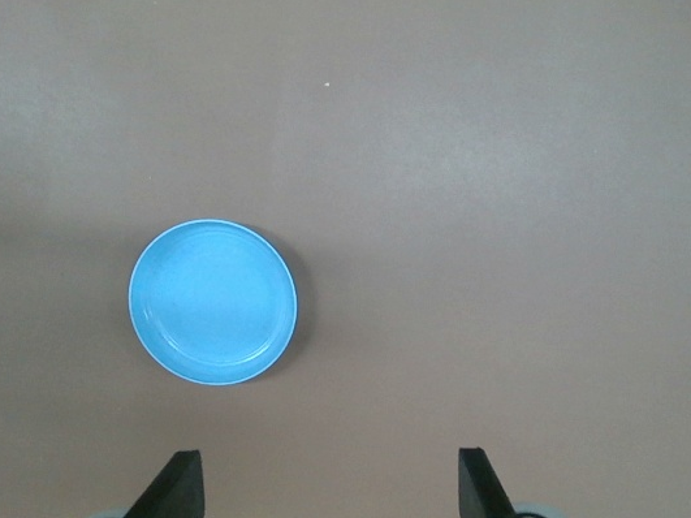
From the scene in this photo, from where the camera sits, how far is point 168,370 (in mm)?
618

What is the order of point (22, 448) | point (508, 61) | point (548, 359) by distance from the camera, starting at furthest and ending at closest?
point (22, 448) > point (548, 359) > point (508, 61)

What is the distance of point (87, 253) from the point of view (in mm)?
609

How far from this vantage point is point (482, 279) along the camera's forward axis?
587 mm

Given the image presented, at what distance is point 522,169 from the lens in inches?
22.42

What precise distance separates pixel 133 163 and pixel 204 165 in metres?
0.08

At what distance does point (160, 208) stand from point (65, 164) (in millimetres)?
121

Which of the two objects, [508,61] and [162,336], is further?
[162,336]

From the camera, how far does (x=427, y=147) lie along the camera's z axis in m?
0.57

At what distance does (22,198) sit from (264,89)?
0.32m

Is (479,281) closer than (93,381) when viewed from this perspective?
Yes

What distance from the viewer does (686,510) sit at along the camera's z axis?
1.987 feet

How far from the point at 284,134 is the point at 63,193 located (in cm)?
27.0

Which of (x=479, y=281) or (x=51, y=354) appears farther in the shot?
(x=51, y=354)

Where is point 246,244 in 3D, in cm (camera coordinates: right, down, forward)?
(-11.3, -1.7, 58.6)

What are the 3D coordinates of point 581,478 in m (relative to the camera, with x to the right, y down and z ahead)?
(0.297, 0.276, 0.608)

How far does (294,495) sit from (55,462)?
0.31 m

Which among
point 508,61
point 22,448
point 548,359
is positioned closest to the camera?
point 508,61

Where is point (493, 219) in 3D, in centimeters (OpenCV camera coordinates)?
(17.1, -4.6, 57.8)

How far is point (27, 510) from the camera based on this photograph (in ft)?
2.15

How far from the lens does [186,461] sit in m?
0.14

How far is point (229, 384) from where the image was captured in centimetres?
59.5

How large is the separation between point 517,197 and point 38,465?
68.5 centimetres
